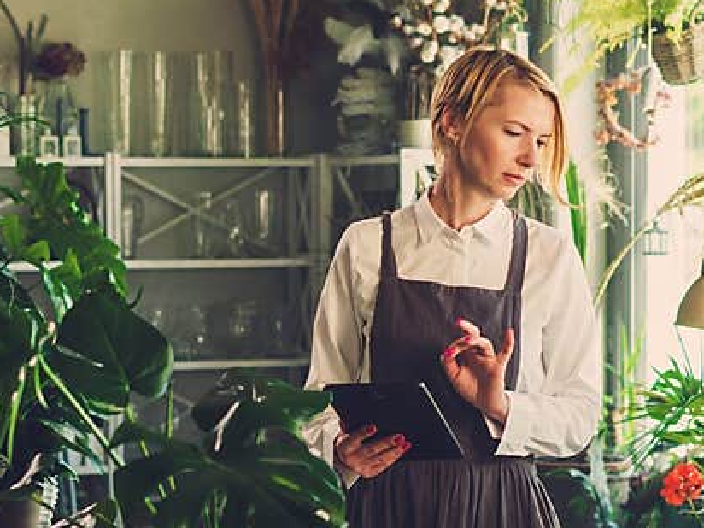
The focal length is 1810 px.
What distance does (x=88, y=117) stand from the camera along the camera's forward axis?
7227mm

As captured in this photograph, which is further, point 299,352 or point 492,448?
point 299,352

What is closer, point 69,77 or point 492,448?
point 492,448

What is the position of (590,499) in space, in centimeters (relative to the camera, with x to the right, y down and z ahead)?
(64, 63, 487)

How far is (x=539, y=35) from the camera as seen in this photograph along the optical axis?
6336 millimetres

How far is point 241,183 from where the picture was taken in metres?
7.47

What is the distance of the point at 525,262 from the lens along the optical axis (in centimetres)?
320

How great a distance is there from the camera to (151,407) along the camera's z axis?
24.9 feet

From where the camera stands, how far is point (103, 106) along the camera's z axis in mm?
7396

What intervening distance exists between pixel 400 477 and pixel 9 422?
0.79 m

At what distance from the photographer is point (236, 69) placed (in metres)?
7.67

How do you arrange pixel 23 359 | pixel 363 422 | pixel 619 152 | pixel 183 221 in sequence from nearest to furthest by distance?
pixel 23 359 < pixel 363 422 < pixel 619 152 < pixel 183 221

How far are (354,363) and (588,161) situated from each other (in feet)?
10.7

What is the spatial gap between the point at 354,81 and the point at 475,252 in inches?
149

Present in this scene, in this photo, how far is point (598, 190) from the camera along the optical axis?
6193mm

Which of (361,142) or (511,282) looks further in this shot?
(361,142)

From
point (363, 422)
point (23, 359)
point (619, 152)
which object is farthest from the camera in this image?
point (619, 152)

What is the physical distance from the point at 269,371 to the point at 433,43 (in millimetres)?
1936

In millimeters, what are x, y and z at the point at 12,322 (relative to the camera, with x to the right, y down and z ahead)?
(-462, 79, 2453)

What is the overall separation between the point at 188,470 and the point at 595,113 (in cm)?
446

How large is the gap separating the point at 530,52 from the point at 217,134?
1.60 metres

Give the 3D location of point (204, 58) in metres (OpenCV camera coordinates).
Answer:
(-0.60, -0.83, 7.42)

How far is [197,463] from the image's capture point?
6.85 ft
